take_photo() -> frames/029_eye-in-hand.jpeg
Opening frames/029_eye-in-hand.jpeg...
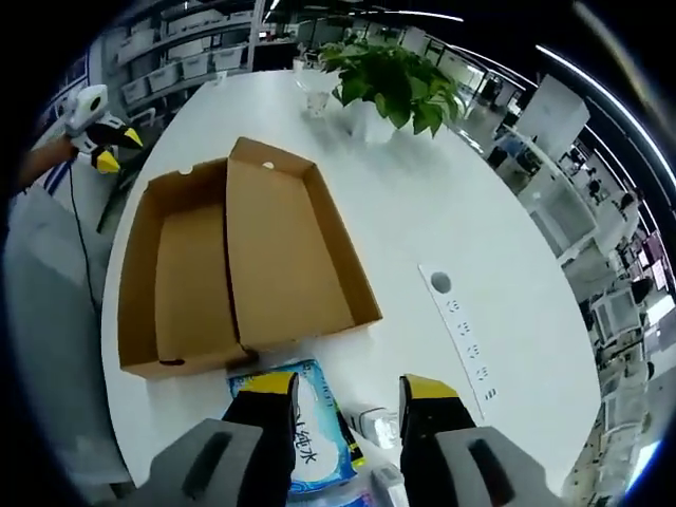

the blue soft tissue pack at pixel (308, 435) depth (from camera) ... 0.159 metres
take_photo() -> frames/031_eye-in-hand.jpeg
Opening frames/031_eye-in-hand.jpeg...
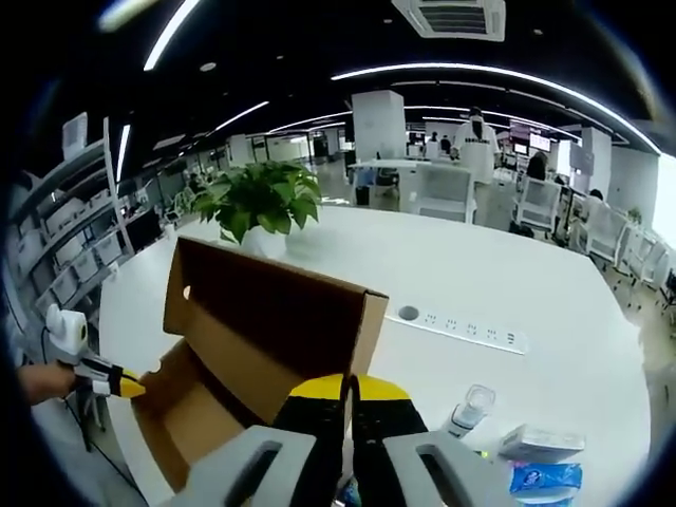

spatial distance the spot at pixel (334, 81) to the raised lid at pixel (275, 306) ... 5.125 metres
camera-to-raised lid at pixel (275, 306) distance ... 0.192 metres
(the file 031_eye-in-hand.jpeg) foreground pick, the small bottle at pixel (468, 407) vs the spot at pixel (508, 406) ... the small bottle at pixel (468, 407)
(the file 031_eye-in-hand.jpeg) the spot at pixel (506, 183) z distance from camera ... 2.025 metres
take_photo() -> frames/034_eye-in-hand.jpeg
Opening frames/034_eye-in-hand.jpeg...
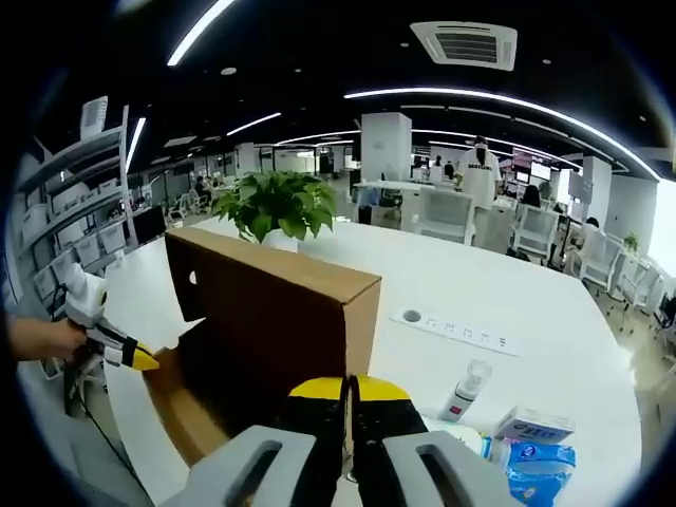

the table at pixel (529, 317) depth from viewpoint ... 0.426 metres
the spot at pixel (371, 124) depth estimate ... 4.495 metres
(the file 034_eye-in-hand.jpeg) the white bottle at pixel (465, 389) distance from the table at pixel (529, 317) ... 0.404 metres
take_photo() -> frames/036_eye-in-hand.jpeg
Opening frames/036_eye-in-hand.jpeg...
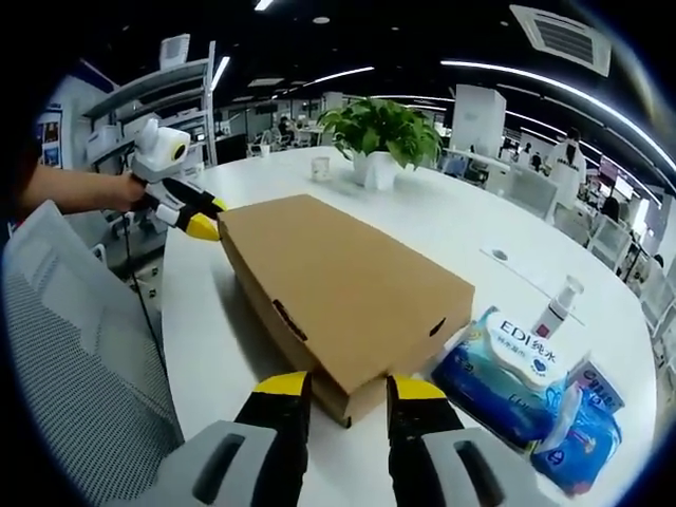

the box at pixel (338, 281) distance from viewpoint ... 0.154 metres
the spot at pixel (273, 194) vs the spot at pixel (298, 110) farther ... the spot at pixel (298, 110)
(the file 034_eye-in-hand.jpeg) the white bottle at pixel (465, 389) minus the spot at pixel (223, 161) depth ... -5.178 metres
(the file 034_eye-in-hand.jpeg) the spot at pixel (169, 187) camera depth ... 4.417 metres
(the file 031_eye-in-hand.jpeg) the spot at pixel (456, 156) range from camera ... 2.182 metres
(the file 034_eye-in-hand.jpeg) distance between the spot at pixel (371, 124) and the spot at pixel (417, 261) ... 5.172 metres
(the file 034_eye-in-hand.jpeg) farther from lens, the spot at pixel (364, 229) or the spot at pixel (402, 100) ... the spot at pixel (402, 100)
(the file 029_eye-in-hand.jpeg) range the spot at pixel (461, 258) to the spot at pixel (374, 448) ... 0.361 metres
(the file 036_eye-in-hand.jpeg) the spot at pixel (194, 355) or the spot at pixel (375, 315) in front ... the spot at pixel (375, 315)
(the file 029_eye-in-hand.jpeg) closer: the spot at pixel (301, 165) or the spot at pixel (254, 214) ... the spot at pixel (254, 214)
